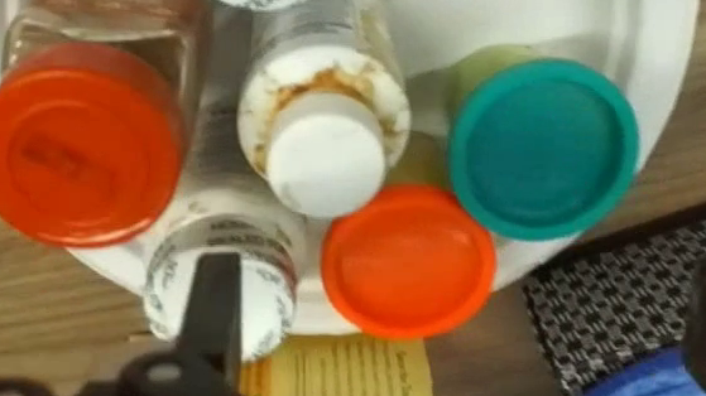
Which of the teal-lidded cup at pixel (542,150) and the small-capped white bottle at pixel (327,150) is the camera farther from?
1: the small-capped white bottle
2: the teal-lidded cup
2
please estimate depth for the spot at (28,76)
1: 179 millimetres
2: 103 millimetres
1
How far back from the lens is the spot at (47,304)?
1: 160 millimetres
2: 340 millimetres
2
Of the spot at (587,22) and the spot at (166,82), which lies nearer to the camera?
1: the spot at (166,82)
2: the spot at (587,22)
1
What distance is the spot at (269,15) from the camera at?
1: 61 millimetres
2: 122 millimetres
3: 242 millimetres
3
